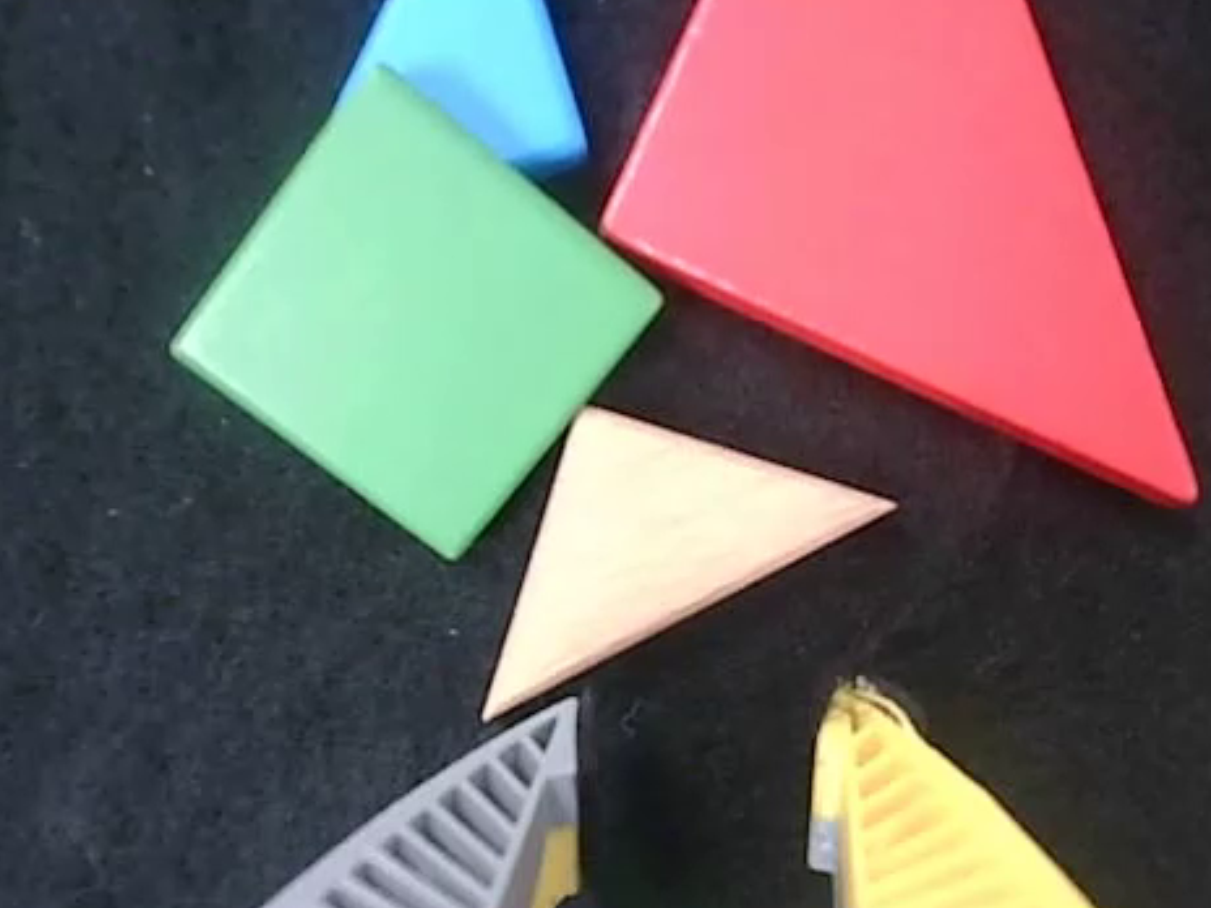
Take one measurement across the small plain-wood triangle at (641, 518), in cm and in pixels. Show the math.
Real span ~ 2.4 cm
Edge pixels: (585, 411), (691, 614)
Span in pixels = sqrt((691 - 585)**2 + (614 - 411)**2) = 229 px
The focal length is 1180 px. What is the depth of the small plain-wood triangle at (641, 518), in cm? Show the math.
Distance = focal length * real span / span in pixels = 1180 * 2.4 / 229 = 12.4 cm
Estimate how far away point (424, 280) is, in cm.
11.8
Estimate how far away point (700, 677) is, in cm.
13.2
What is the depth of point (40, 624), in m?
0.132
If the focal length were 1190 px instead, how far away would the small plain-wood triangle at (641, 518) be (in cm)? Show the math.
Distance = focal length * real span / span in pixels = 1190 * 2.4 / 229 = 12.5 cm
